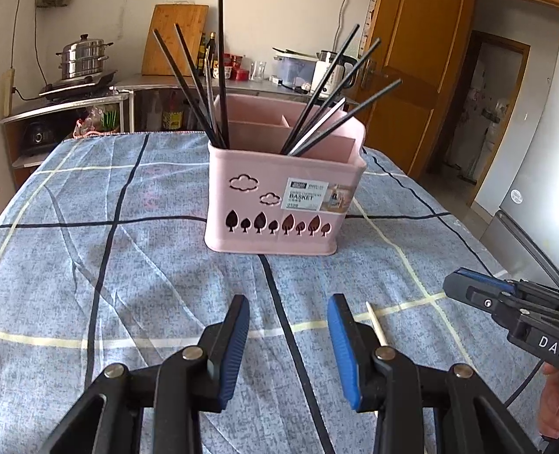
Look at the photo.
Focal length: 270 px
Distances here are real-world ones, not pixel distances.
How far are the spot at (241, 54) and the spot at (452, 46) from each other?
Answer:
roughly 54.1 in
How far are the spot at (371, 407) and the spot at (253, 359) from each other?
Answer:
roughly 5.3 in
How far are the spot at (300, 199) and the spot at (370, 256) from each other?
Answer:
roughly 4.5 in
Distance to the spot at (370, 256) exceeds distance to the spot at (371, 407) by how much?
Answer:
roughly 9.2 in
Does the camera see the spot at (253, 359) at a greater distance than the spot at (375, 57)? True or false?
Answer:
false
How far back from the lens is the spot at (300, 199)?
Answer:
roughly 9.8 in
